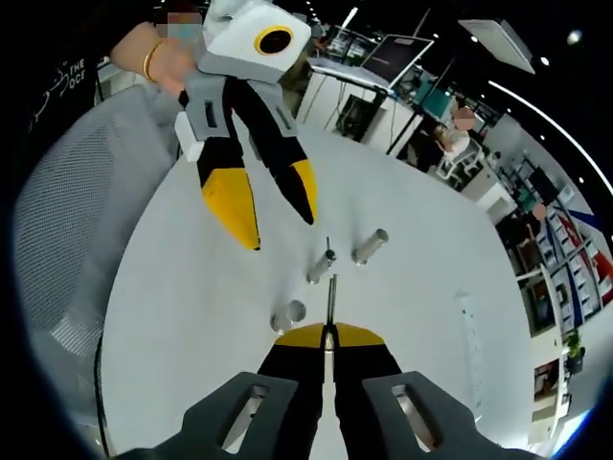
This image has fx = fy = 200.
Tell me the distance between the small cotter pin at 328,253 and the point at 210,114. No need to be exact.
Approx. 164 millimetres.
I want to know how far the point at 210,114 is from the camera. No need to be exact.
Approx. 93 millimetres.
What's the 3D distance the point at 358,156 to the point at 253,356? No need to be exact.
Approx. 485 millimetres.
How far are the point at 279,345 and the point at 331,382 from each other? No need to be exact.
Approx. 160 millimetres.
